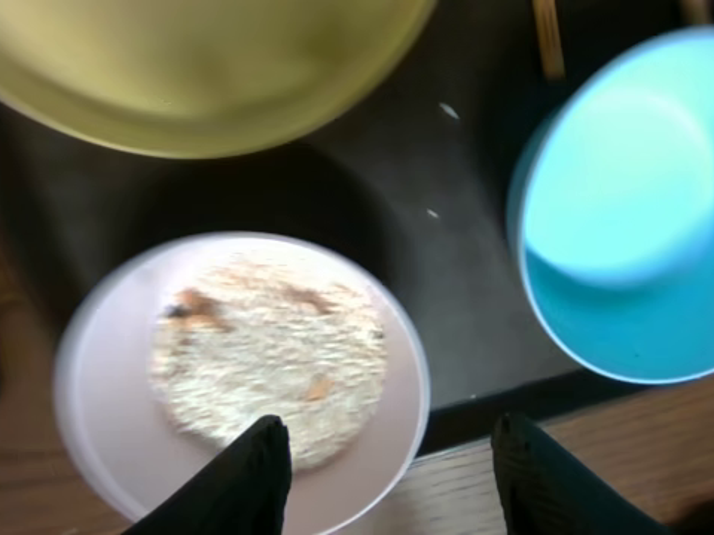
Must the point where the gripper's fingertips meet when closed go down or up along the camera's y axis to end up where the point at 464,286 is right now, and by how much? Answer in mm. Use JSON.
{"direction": "up", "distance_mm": 26}

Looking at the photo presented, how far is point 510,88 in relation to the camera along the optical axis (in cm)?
18.1

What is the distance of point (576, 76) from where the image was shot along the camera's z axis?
0.594 ft

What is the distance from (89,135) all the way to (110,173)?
23 mm

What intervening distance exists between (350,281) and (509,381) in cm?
9.1

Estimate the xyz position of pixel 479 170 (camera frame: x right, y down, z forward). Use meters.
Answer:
(0.049, -0.039, 0.189)

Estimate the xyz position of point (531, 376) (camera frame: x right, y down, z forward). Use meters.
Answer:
(0.079, 0.049, 0.213)

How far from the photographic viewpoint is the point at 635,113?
6.95 inches

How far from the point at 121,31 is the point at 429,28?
0.353 ft

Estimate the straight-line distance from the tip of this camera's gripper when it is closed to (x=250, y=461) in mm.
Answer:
28

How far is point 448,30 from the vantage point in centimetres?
17.5

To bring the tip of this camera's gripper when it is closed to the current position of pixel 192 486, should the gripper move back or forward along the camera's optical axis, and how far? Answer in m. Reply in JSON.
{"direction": "back", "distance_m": 0.026}

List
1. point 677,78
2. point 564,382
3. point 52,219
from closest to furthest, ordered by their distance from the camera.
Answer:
point 677,78 < point 52,219 < point 564,382

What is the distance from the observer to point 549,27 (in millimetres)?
174

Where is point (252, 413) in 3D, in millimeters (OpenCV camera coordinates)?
(-43, 60, 201)

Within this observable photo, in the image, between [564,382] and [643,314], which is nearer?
[643,314]

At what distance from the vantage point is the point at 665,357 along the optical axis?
17.1 centimetres

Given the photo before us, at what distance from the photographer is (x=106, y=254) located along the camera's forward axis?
192 millimetres

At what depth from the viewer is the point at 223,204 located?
188 millimetres

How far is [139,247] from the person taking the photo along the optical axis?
19.2cm

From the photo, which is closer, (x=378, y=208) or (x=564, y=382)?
(x=378, y=208)

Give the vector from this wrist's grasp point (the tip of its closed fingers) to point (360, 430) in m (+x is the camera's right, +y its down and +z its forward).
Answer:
(-0.003, 0.031, 0.099)

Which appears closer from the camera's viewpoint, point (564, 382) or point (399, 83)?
point (399, 83)

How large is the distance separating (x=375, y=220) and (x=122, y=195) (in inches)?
3.77

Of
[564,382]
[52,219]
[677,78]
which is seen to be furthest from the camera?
[564,382]

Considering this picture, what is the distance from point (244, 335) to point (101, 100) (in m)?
0.099

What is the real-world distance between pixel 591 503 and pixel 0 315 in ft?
0.713
